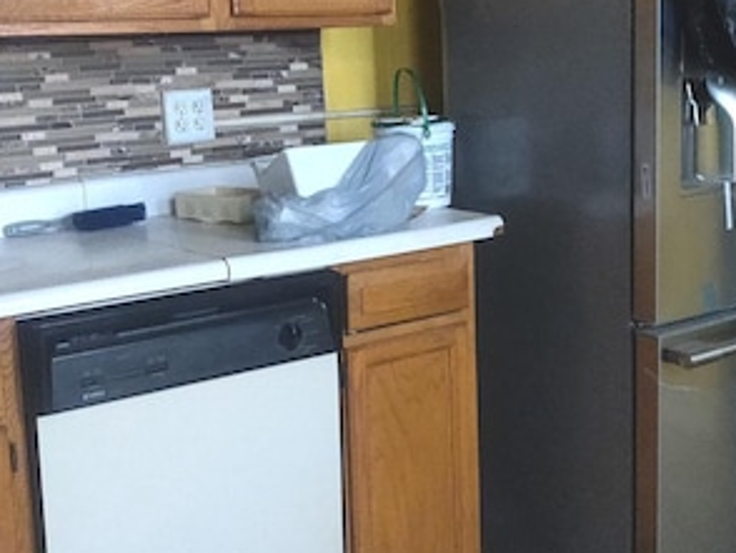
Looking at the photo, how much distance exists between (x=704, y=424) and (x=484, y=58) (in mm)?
880

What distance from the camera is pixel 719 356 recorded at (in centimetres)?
223

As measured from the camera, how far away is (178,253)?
2.11 metres

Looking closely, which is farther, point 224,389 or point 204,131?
point 204,131

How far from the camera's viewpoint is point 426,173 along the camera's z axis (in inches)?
97.1

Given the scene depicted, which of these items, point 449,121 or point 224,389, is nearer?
point 224,389

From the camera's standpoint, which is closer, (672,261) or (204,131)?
(672,261)

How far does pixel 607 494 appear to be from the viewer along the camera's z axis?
2366 millimetres

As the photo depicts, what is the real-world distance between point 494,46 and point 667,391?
0.80 meters

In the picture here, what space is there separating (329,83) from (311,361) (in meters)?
0.89

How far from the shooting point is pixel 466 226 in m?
2.32

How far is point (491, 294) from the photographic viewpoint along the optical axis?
2554 millimetres

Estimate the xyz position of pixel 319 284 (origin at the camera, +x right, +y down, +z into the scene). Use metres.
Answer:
(-0.09, 0.01, 2.15)

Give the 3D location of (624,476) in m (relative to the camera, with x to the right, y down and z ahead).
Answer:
(0.51, 0.39, 2.32)

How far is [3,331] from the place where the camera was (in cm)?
186

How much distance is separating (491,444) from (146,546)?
89 centimetres

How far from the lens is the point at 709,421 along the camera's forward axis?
2311 mm

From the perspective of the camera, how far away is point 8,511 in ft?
6.28

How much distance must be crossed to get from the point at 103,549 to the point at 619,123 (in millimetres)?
1189

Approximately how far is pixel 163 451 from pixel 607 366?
2.87 ft

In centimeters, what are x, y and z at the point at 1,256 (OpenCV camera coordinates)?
(-66, -4, 218)
